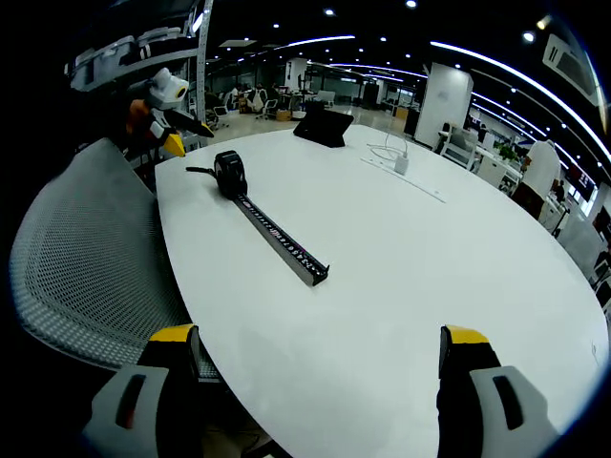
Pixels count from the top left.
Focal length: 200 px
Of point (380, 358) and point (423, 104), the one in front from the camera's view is point (380, 358).
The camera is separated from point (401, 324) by 209 mm.
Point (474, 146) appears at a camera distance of 1940 mm.
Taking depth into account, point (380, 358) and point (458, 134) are 3192 mm apart.
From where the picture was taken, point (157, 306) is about 178 mm away.
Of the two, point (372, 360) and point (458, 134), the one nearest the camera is point (372, 360).
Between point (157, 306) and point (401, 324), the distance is 295 mm.
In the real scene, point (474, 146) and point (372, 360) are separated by 3101 mm, point to point.
